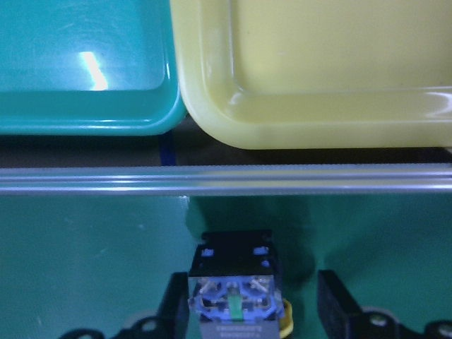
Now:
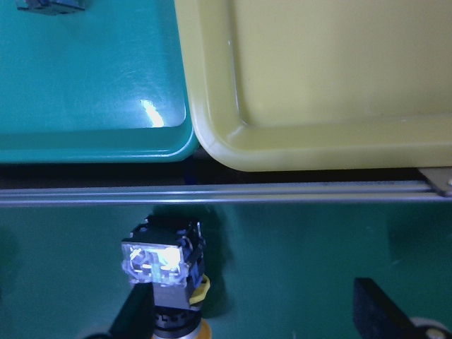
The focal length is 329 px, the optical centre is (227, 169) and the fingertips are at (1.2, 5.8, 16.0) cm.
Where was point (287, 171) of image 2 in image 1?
[294, 150]
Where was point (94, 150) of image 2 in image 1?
[42, 117]
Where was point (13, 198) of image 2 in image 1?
out of view
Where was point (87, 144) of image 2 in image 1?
[30, 109]
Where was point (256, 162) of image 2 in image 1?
[258, 137]
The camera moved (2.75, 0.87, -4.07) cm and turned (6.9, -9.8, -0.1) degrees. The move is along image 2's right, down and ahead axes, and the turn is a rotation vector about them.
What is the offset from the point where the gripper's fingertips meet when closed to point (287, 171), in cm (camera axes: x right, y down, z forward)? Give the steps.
In image 1: (294, 150)
Lens distortion: small
With the camera's turn undone = (294, 150) rotated by (-6.9, 9.8, 0.1) degrees = (355, 190)
Shift in x = 355 - 287 = 68 px
Pixels from centre = 355 - 227 = 128 px
Depth = (focal length * move right - pixels from centre * move ahead) / shift = (329 * 2.75 - 128 * (-4.07)) / 68 = (904.75 - (-520.96)) / 68 = 1425.71 / 68 = 21.0 cm
Right of the camera = (x - centre x) * depth / focal length = (287 - 227) * 21.0 / 329 = 3.8 cm
Down from the camera = (y - centre y) * depth / focal length = (171 - 169) * 21.0 / 329 = 0.1 cm
Offset = (right, down, depth) - fingertips = (3.8, 0.1, 21.0) - (1.2, 5.8, 16.0) = (2.6, -5.7, 5.0) cm
Between the fingers? no
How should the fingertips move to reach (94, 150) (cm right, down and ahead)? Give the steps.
In image 1: (42, 117)
Lens distortion: small
With the camera's turn undone = (42, 117) rotated by (-6.9, 9.8, 0.1) degrees = (112, 159)
Shift in x = 112 - 94 = 18 px
Pixels from centre = 112 - 227 = -115 px
Depth = (focal length * move right - pixels from centre * move ahead) / shift = (329 * 2.75 - (-115) * (-4.07)) / 18 = (904.75 - 468.05) / 18 = 436.7 / 18 = 24.3 cm
Right of the camera = (x - centre x) * depth / focal length = (94 - 227) * 24.3 / 329 = -9.8 cm
Down from the camera = (y - centre y) * depth / focal length = (150 - 169) * 24.3 / 329 = -1.4 cm
Offset = (right, down, depth) - fingertips = (-9.8, -1.4, 24.3) - (1.2, 5.8, 16.0) = (-11.0, -7.2, 8.3) cm
Between the fingers? no
